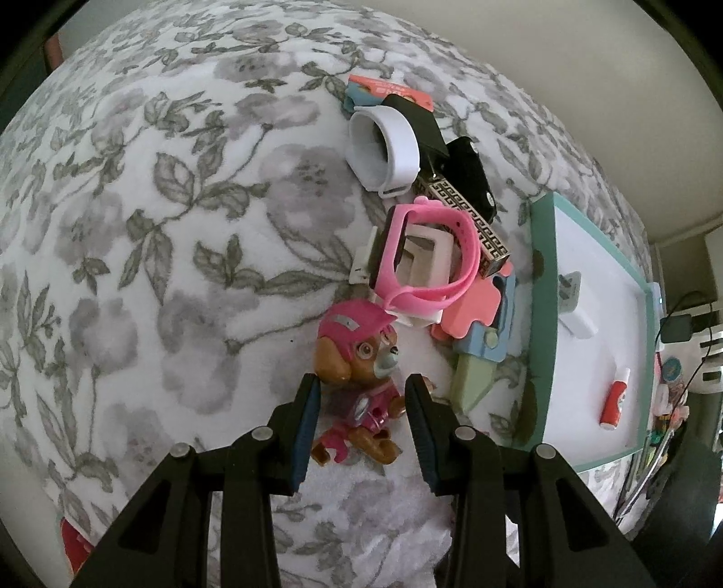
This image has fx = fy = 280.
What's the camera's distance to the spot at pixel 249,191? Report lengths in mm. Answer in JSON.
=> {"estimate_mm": 149}
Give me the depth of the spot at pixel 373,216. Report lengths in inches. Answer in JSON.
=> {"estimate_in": 6.5}
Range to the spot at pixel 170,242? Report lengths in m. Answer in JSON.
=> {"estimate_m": 0.131}
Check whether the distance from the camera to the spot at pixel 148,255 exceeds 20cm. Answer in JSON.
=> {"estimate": false}
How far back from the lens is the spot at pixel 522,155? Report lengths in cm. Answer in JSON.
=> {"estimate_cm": 21.9}
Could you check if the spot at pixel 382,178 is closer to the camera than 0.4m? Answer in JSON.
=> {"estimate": true}
